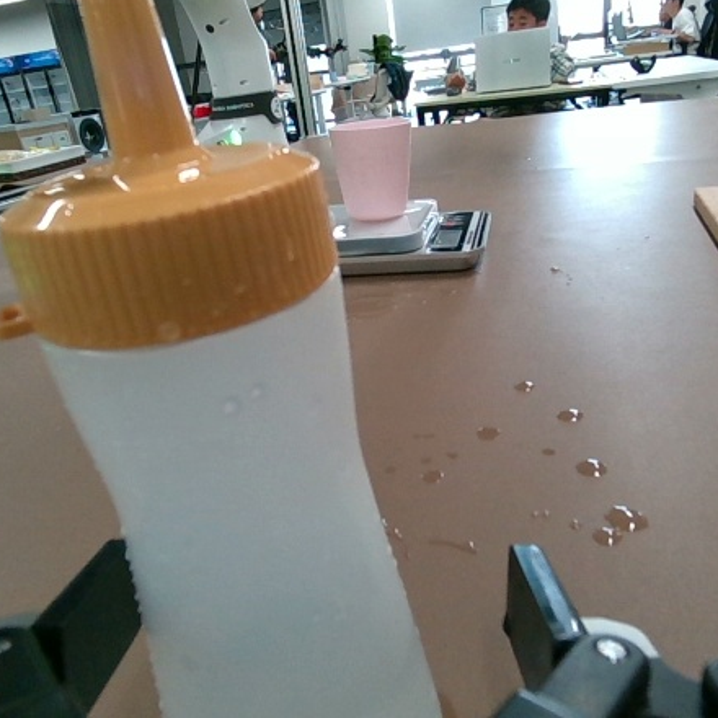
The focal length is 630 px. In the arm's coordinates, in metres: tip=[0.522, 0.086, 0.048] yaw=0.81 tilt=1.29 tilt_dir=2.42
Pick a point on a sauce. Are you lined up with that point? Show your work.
Sauce: at (214, 410)
Where the gripper would land, going straight down: (362, 701)
Error right in the picture ≈ -0.006 m
Error up in the picture ≈ -0.037 m, ignoring height (the point only appears above the landing spot because of the viewpoint)
Picture right, in the arm's axes = (cos(yaw), sin(yaw)) = (cos(0.81), sin(0.81)) = (0.689, 0.724)
Picture up, in the arm's axes = (-sin(yaw), cos(yaw)) = (-0.724, 0.689)
Move = error right × picture right + error up × picture up = -0.006 × (0.689, 0.724) + (-0.037) × (-0.724, 0.689) = (0.023, -0.030) m
Goal = tip + move = (0.522, 0.086) + (0.023, -0.030) = (0.545, 0.056) m
Distance to move = √(0.023² + (-0.030)²) = 0.038 m
Lined up (within 0.02 m)? 0.038 ≥ 0.02, so no
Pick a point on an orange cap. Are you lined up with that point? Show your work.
Orange cap: at (157, 235)
Where the gripper would land, going straight down: (362, 701)
Error right in the picture ≈ -0.007 m
Error up in the picture ≈ -0.037 m, ignoring height (the point only appears above the landing spot because of the viewpoint)
Picture right, in the arm's axes = (cos(yaw), sin(yaw)) = (cos(0.81), sin(0.81)) = (0.689, 0.724)
Picture up, in the arm's axes = (-sin(yaw), cos(yaw)) = (-0.724, 0.689)
Move = error right × picture right + error up × picture up = -0.007 × (0.689, 0.724) + (-0.037) × (-0.724, 0.689) = (0.022, -0.031) m
Goal = tip + move = (0.522, 0.086) + (0.022, -0.031) = (0.544, 0.055) m
Distance to move = √(0.022² + (-0.031)²) = 0.038 m
Lined up (within 0.02 m)? 0.038 ≥ 0.02, so no
